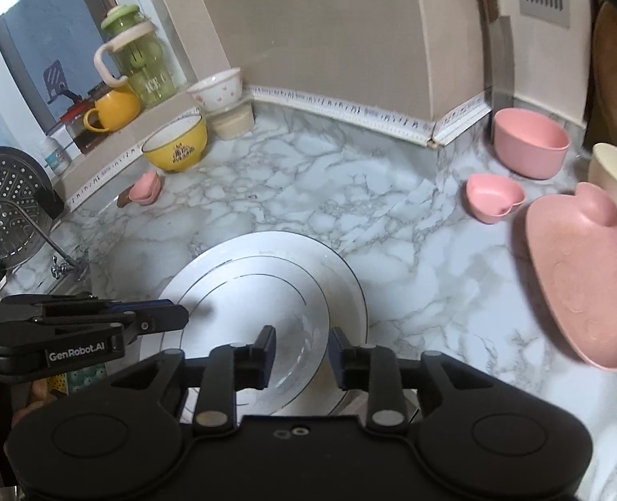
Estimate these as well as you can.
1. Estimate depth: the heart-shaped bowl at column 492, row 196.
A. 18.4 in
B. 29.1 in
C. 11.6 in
C
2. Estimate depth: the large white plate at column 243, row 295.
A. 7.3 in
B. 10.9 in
B
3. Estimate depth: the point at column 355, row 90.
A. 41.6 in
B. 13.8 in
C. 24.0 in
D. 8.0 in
B
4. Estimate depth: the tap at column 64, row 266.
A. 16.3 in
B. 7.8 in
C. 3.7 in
A
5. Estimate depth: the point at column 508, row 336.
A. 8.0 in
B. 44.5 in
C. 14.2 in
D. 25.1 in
A
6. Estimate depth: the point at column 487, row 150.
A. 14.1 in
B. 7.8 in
A
